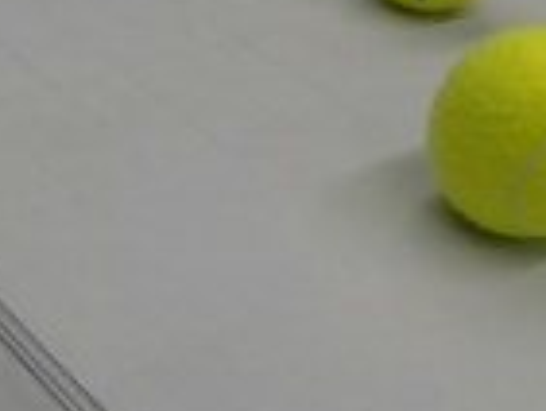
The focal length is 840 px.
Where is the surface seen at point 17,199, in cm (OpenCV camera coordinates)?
(-7.9, -0.1, 26.3)

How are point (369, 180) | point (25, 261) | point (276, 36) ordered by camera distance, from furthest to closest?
point (276, 36) > point (369, 180) > point (25, 261)

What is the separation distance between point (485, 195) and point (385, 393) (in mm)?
75

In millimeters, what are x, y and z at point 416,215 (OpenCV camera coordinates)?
(48, 4, 279)

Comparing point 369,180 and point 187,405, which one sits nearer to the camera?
point 187,405

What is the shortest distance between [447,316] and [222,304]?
0.064m

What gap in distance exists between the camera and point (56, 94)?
32.1 centimetres

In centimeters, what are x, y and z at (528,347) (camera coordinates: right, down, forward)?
(7.1, 4.0, 23.0)

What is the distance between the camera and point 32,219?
0.256 m

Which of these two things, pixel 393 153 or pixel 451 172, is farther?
pixel 393 153

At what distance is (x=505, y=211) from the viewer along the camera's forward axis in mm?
253

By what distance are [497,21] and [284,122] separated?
0.549ft

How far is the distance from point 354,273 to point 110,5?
8.22 inches

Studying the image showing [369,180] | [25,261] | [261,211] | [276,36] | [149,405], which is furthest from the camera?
[276,36]

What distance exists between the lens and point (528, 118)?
0.789 feet

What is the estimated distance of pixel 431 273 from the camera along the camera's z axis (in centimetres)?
25.3

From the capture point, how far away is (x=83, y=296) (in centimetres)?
22.8

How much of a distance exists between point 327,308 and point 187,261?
43 millimetres

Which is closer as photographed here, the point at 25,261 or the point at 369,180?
the point at 25,261

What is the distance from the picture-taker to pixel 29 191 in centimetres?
26.7

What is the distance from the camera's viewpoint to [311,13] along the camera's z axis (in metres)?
0.413

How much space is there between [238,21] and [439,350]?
0.218 m

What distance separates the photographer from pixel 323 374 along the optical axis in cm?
21.3
